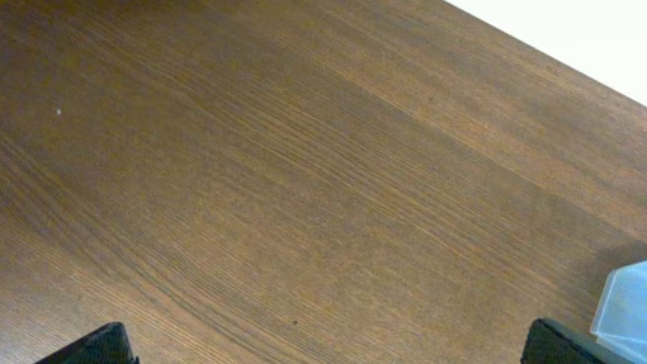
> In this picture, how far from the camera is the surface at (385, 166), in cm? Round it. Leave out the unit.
40
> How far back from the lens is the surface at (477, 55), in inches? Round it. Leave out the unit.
17
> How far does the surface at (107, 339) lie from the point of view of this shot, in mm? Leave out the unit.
85
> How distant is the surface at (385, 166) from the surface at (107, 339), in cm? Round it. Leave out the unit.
34
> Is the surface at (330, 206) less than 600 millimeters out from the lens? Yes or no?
yes
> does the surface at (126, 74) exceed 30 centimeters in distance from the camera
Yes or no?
yes
